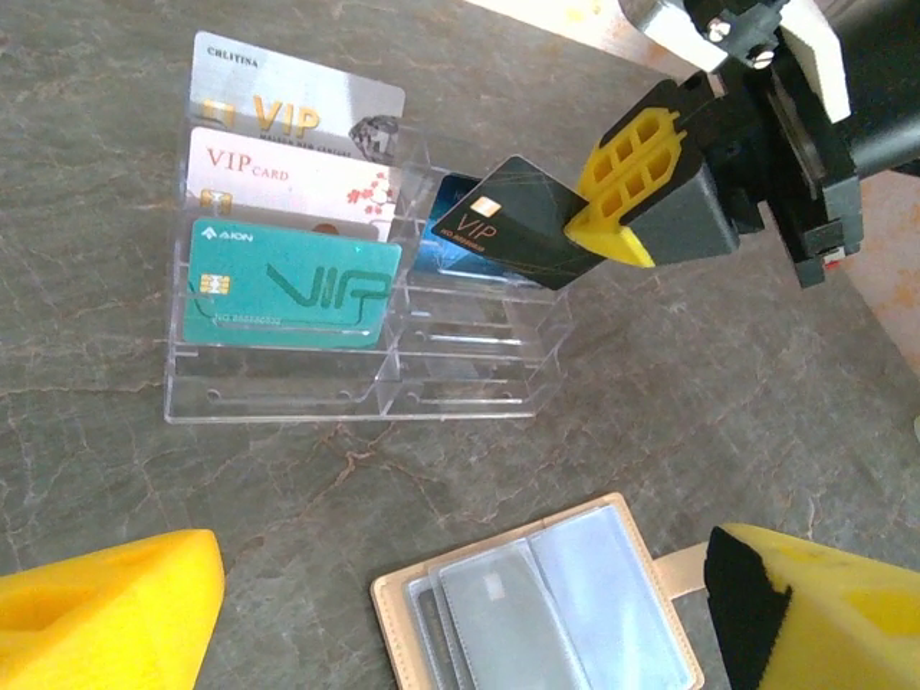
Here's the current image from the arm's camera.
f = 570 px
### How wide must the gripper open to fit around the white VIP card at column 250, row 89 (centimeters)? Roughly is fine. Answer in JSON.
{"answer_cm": 3}

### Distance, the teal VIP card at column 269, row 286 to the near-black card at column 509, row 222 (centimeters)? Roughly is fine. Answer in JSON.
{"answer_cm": 11}

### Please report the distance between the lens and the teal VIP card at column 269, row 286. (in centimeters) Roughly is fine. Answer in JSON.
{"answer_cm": 24}

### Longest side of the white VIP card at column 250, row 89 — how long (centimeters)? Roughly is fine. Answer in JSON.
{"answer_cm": 8}

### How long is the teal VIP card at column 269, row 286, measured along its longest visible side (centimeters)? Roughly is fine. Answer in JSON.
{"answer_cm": 8}

